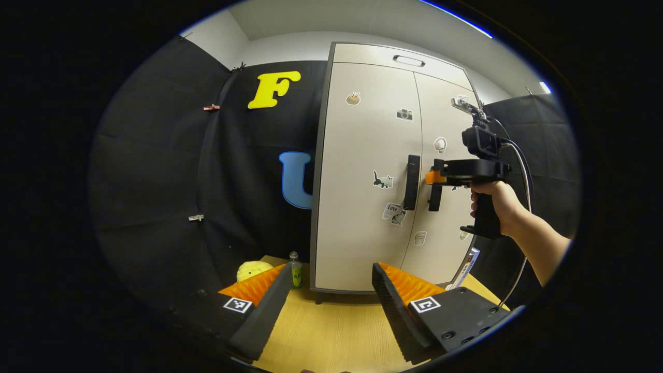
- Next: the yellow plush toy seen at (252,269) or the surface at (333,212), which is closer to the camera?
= surface at (333,212)
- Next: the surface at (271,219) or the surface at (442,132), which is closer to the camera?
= surface at (442,132)
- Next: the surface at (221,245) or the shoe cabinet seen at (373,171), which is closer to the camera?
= shoe cabinet seen at (373,171)
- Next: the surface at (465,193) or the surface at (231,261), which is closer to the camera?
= surface at (465,193)
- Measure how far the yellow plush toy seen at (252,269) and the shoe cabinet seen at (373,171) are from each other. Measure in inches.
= 24.4
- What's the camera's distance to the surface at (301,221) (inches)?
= 32.2
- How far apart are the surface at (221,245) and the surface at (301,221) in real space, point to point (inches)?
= 22.6
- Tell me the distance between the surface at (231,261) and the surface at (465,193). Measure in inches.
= 50.3
